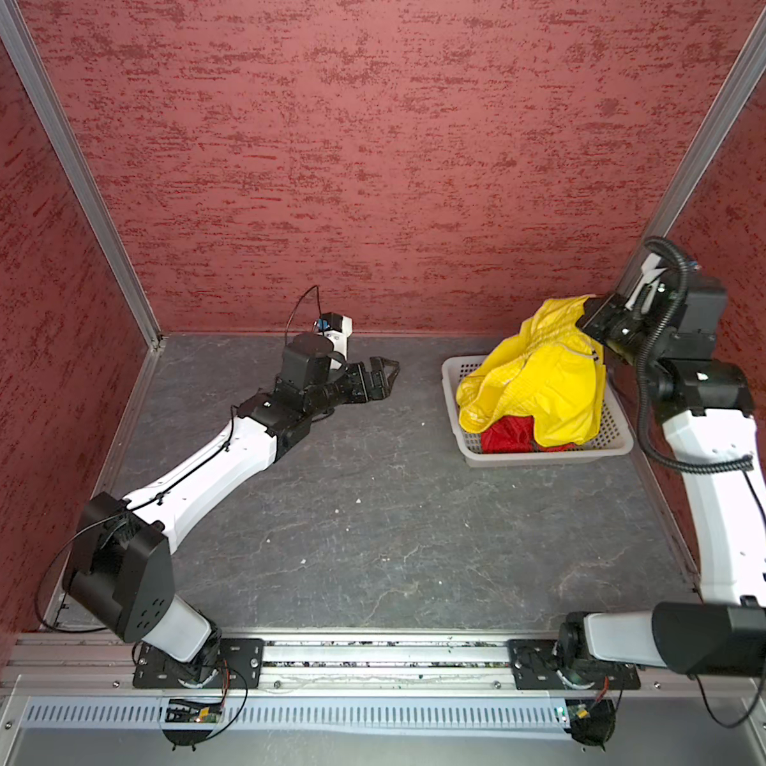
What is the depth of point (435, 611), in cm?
81.3
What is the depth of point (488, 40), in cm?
75.4
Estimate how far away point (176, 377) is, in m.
1.15
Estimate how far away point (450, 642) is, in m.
0.79
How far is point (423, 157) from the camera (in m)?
0.90
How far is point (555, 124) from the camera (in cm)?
85.8
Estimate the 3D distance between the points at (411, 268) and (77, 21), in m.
0.75
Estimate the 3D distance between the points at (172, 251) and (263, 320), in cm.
27.9
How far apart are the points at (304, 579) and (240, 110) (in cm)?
85.8
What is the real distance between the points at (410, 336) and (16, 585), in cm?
97.8
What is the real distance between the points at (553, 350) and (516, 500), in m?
0.34
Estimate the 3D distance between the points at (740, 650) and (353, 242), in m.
0.91
